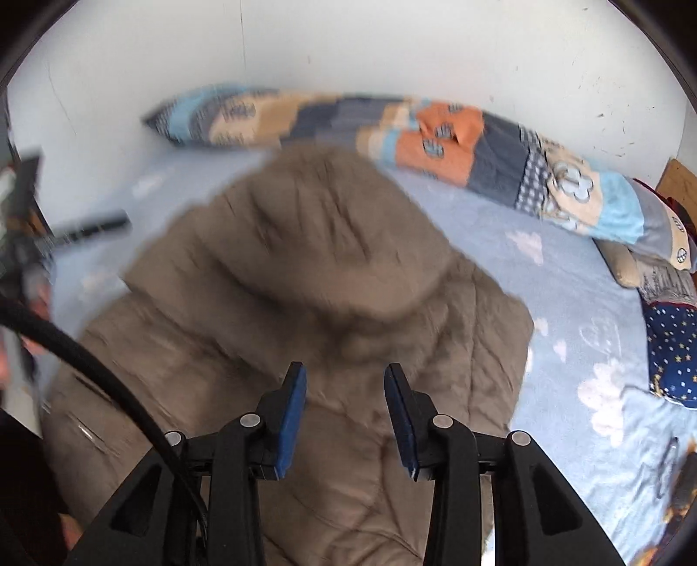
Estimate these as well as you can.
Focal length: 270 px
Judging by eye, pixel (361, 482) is 5.9 in from the camera.
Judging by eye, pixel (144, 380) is 7.3 in from the camera.
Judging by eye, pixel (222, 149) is 25.0 in from the camera.
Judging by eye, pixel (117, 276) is 12.2 in from the camera.
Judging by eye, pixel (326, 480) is 5.9 in from the camera.
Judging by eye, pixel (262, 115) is 22.4 in from the camera.
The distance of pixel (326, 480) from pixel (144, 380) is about 7.1 in.
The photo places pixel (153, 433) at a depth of 1.8 in.
